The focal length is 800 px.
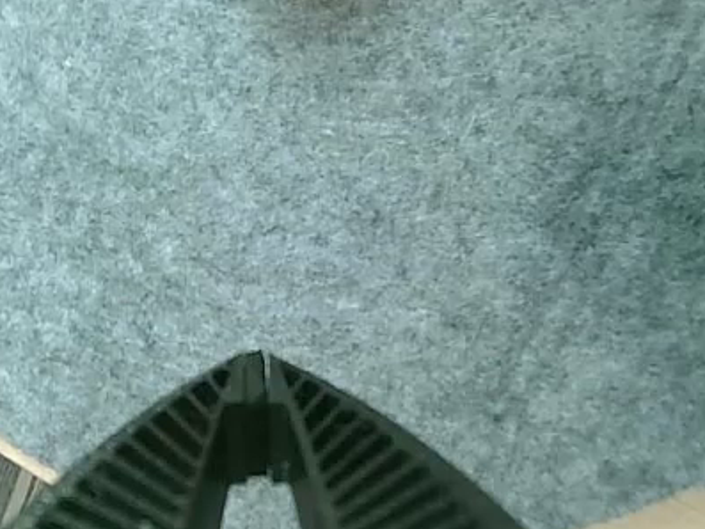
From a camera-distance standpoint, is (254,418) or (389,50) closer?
(254,418)

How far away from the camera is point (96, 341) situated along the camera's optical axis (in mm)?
246

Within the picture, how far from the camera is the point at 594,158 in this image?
0.654 ft

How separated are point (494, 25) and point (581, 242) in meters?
0.06

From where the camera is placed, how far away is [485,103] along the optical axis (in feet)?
0.67

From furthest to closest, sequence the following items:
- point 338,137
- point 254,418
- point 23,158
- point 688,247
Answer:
point 23,158
point 338,137
point 688,247
point 254,418

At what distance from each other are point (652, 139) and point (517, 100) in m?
0.03

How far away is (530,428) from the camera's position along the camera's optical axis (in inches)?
8.35

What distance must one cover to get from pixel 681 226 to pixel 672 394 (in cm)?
4.1

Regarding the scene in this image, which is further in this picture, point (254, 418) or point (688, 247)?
point (688, 247)

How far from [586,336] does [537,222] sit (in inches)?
1.22

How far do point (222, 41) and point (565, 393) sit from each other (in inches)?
5.21

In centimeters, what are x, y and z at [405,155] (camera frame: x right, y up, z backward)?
(1.4, 2.9, -21.2)

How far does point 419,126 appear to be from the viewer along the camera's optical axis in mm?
210

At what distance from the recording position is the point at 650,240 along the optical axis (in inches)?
7.81

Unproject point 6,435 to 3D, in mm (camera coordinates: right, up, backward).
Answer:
(-114, -56, -261)

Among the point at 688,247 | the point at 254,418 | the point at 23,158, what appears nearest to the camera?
the point at 254,418

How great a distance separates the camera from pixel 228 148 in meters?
0.23

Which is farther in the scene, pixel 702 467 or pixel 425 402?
pixel 425 402

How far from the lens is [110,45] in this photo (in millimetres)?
232

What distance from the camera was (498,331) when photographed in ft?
0.69

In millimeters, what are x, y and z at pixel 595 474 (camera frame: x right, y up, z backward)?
(61, -53, -207)

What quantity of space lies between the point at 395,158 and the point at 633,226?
62 mm
